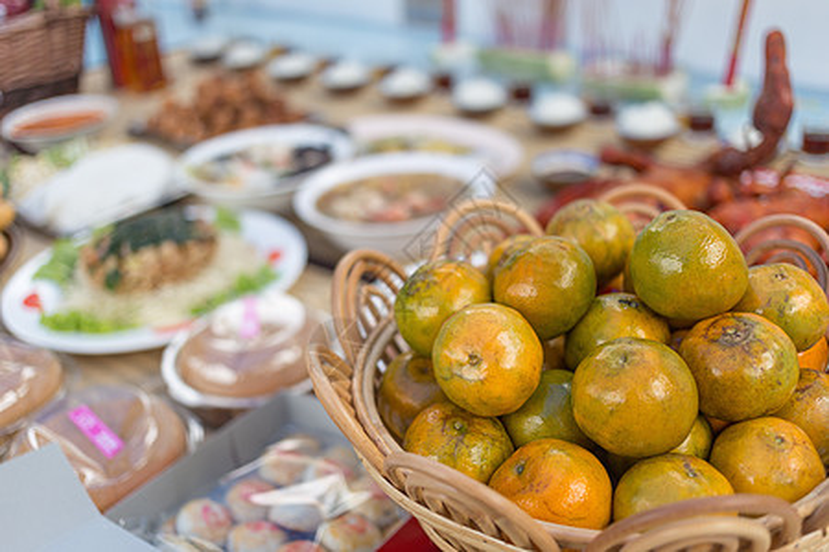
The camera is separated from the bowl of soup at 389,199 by 119.8 cm.
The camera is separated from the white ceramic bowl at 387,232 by 108.8 cm.
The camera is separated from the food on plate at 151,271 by 108.4 cm.
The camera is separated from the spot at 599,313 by 71.5 cm.
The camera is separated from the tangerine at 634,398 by 65.6 cm.
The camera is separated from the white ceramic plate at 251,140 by 138.9 cm.
